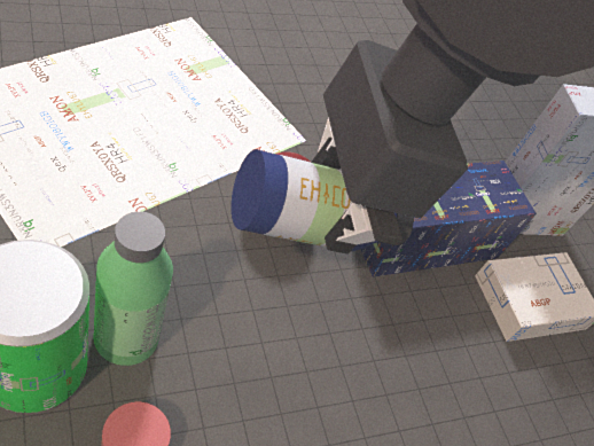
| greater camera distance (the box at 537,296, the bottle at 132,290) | The box. |
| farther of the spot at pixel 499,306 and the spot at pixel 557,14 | The spot at pixel 499,306. |
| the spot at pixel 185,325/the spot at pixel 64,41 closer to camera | The spot at pixel 185,325. |
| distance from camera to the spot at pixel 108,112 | 64.9 cm. |
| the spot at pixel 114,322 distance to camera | 45.3 cm. |
